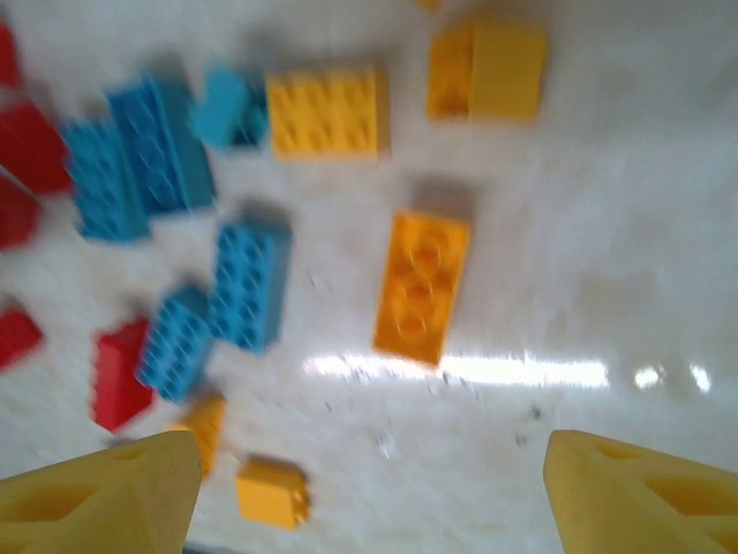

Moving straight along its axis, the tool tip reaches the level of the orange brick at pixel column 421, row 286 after 4.1 inches.
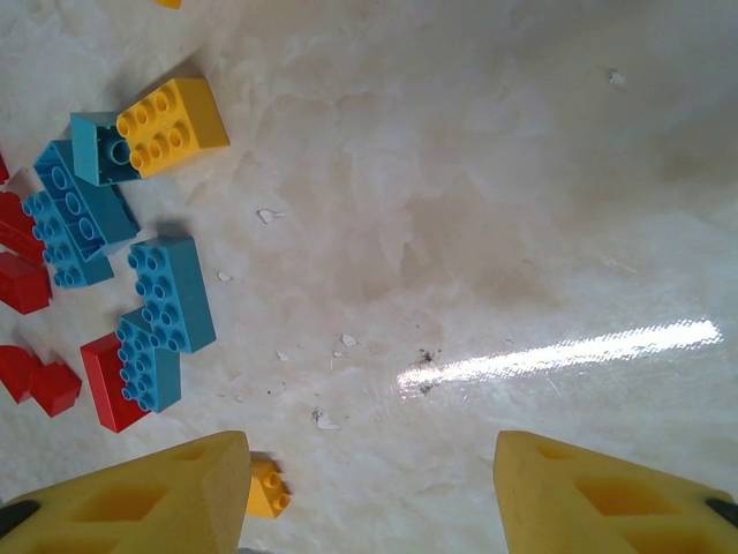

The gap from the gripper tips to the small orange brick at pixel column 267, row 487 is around 8.4 inches.
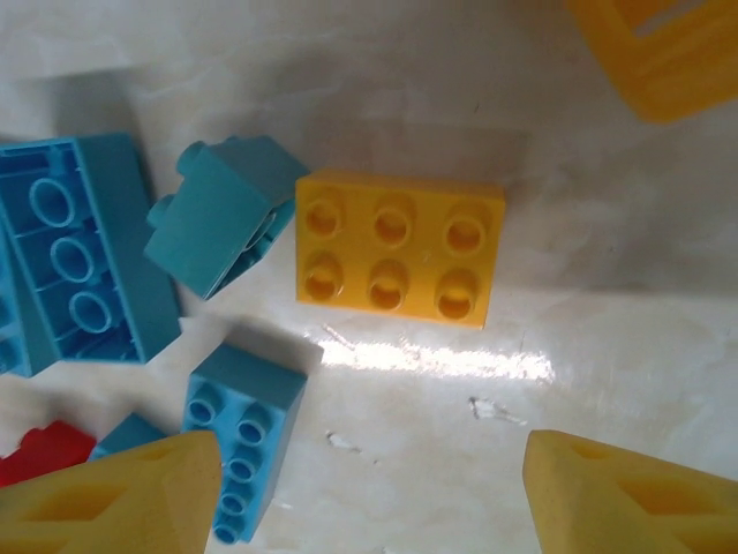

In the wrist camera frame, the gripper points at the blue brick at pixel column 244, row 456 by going down.
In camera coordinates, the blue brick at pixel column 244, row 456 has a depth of 5.5 inches.
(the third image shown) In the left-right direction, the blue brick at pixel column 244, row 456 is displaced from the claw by 1.5 inches to the left.
